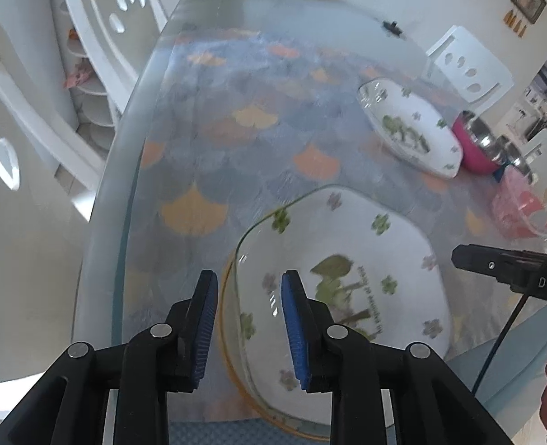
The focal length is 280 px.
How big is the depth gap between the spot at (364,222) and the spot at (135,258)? roughly 3.3 cm
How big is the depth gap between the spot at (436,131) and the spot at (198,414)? roughly 22.8 cm
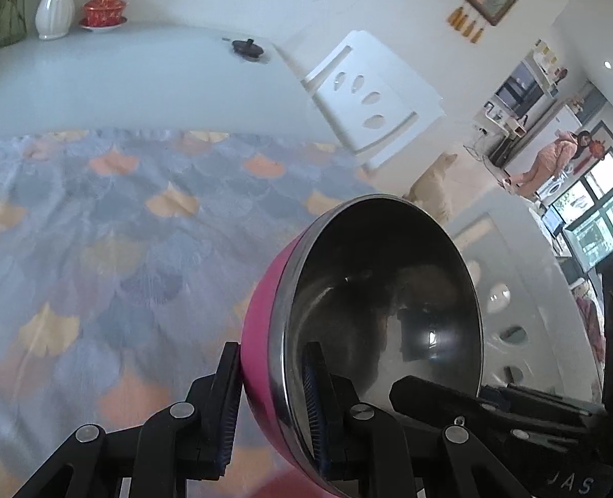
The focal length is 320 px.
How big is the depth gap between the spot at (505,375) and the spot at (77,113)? roughly 7.6 cm
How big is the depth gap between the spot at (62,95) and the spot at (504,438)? roughly 24.2 cm
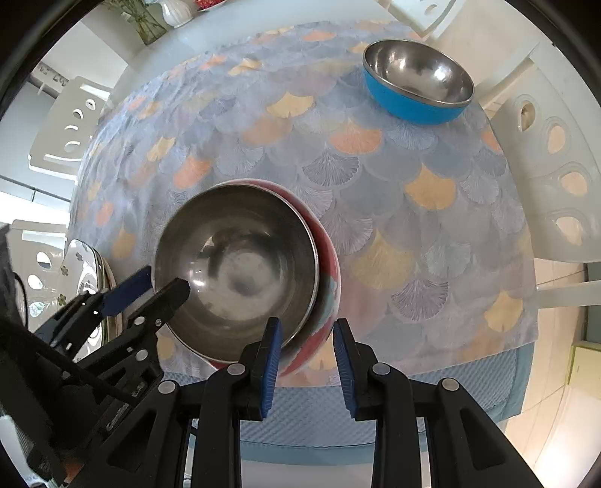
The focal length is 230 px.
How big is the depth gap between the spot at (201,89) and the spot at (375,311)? roughly 6.6 cm
